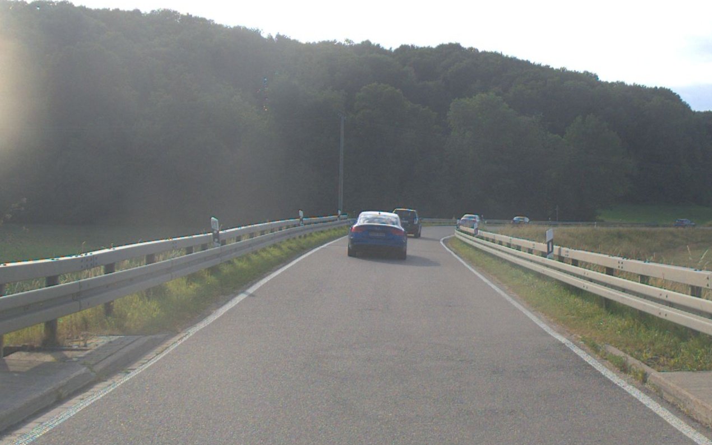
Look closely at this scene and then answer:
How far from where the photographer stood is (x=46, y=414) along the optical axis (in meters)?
6.49

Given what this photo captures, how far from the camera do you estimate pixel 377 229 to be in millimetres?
26668

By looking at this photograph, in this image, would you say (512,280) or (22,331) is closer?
(22,331)

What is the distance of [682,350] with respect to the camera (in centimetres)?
890

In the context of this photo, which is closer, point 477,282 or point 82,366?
point 82,366

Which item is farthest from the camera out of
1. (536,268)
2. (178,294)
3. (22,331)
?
(536,268)

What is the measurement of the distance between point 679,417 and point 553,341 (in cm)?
394

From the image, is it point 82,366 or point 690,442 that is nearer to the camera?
point 690,442

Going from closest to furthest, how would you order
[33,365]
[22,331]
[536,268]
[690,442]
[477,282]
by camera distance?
[690,442]
[33,365]
[22,331]
[477,282]
[536,268]

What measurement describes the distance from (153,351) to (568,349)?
447cm

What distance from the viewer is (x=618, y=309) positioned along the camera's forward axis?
40.8ft

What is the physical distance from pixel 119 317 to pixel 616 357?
590 cm

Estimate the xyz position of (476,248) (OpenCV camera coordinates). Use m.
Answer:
(4.32, 0.90, 32.27)

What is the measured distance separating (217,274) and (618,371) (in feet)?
31.3

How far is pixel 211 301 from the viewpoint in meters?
13.9

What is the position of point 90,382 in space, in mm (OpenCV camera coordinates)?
(-2227, 1283, 7779)

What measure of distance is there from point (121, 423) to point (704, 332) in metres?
5.67

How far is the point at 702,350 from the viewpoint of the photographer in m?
8.43

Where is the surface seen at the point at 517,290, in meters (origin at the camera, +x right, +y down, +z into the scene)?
(3.10, 1.24, 17.26)

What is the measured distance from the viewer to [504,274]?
20671mm

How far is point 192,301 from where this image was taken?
42.9 feet

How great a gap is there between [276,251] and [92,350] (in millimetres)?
15567

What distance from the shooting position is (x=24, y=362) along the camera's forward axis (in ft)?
25.5
